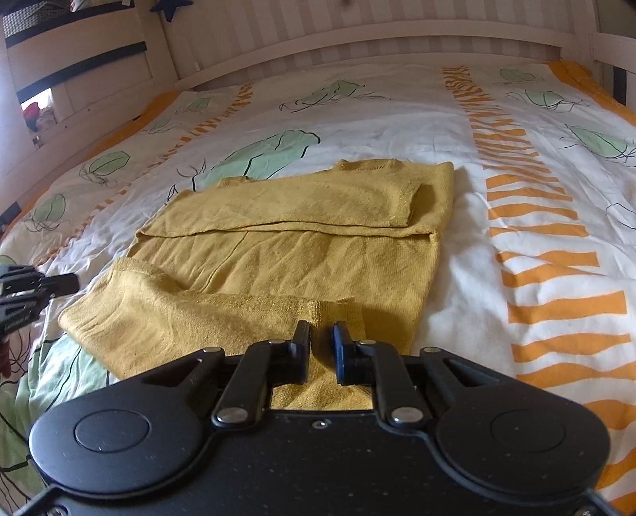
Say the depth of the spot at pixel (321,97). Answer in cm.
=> 79.4
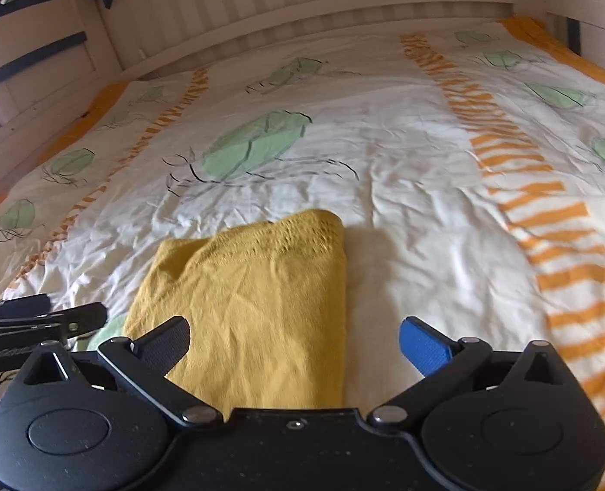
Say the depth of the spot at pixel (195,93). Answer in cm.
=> 109.0
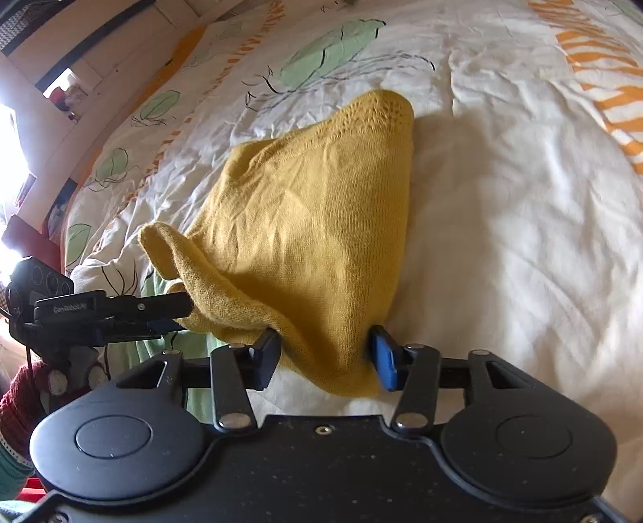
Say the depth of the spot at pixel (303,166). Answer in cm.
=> 21.5
